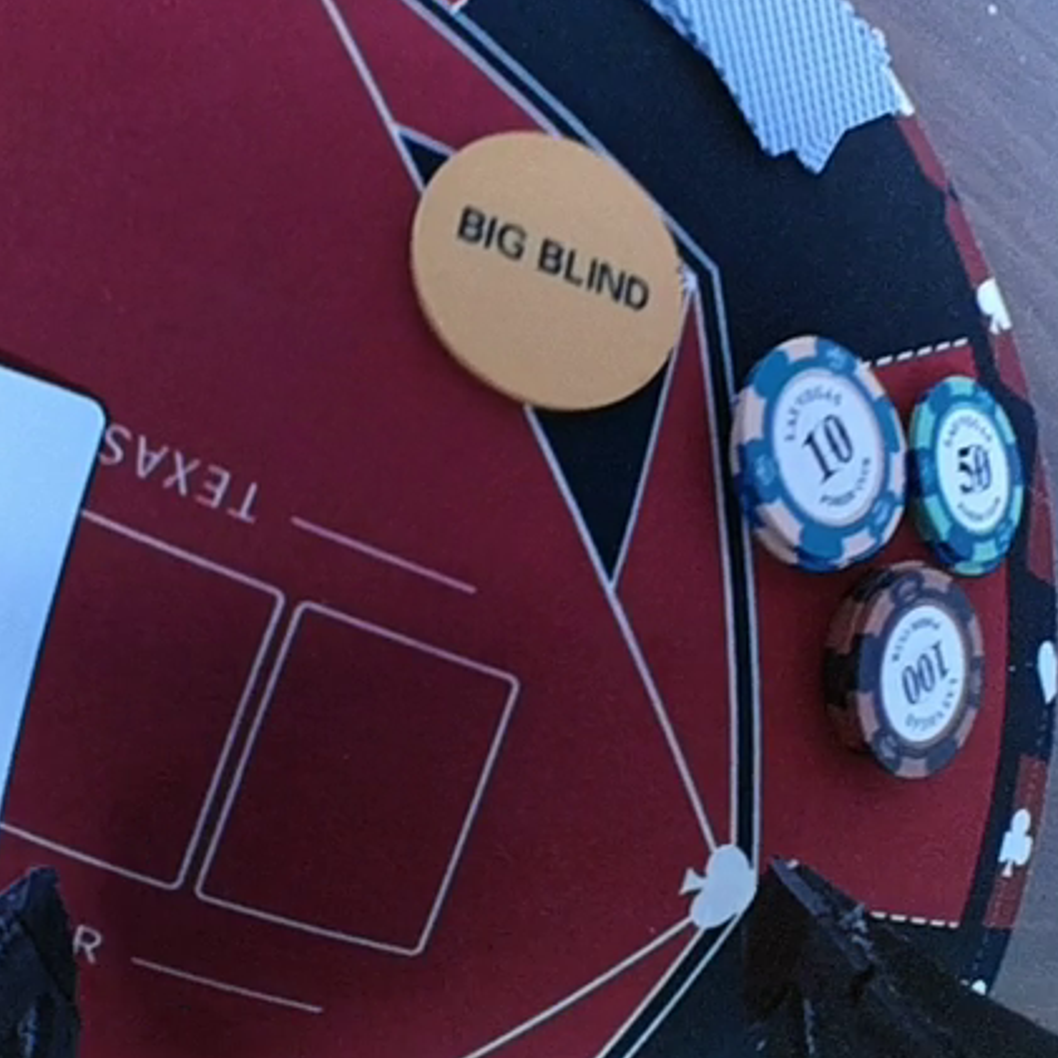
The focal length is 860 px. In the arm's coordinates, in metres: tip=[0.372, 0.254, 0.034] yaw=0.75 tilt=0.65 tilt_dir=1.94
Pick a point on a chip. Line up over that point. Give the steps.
Chip: pixel (963, 446)
Going straight down, the gripper lands at: (374, 880)
Offset right in the image ~ 0.126 m
Offset up in the image ~ 0.069 m
Image right, in the arm's axes = (cos(yaw), sin(yaw)) = (cos(0.75), sin(0.75)) = (0.732, 0.682)
Image up, in the arm's axes = (-sin(yaw), cos(yaw)) = (-0.682, 0.732)
Move = offset right * image right + offset up * image up = 0.126 * (0.732, 0.682) + 0.069 * (-0.682, 0.732) = (0.045, 0.136) m
New position = tip + move = (0.372, 0.254) + (0.045, 0.136) = (0.417, 0.390) m
Distance to move = sqrt(0.045**2 + 0.136**2) = 0.143 m
Lined up to begin with (within 0.02 m)? 0.143 >= 0.02, so no
